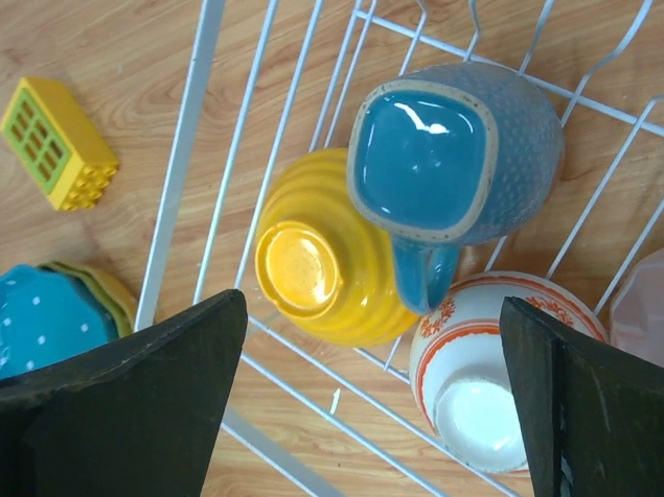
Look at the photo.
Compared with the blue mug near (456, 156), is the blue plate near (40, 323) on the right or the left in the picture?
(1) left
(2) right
1
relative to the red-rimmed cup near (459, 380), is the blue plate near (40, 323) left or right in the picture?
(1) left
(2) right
1
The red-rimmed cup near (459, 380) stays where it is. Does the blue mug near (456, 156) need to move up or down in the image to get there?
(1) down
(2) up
1
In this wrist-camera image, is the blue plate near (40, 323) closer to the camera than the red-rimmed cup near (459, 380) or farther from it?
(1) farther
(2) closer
1
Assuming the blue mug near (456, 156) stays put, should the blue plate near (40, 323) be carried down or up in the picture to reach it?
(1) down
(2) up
2
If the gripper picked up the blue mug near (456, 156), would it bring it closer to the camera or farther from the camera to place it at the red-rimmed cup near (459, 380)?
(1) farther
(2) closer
1
